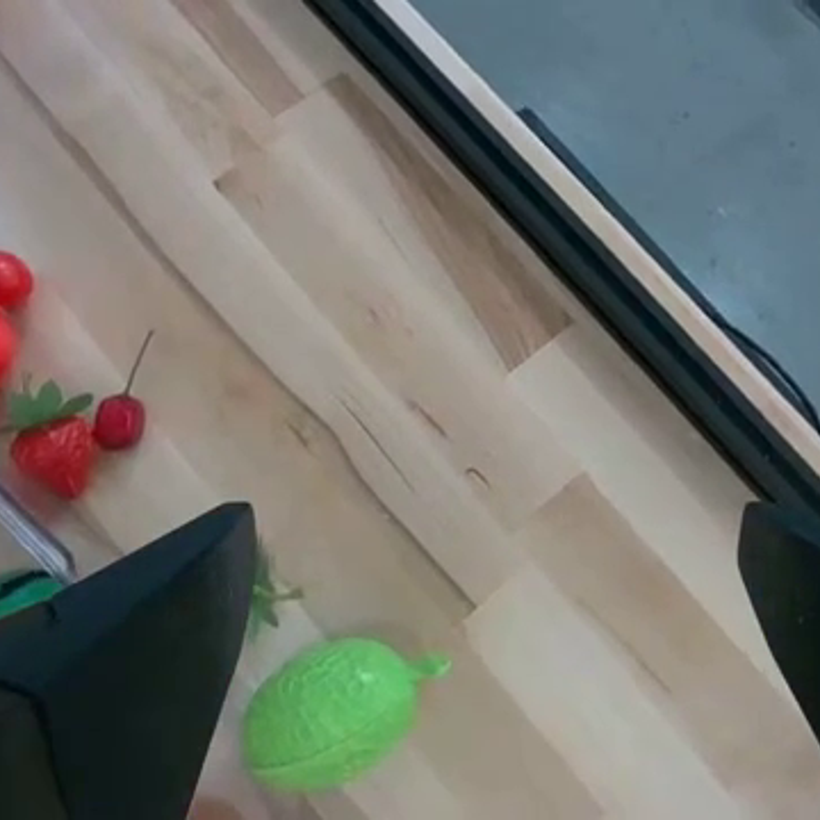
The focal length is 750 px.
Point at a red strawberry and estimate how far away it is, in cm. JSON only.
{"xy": [55, 454], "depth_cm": 30.1}
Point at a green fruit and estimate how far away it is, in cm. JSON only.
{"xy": [333, 707], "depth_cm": 26.3}
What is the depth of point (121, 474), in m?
0.32
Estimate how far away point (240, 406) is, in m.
0.33
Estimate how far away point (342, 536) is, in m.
0.32
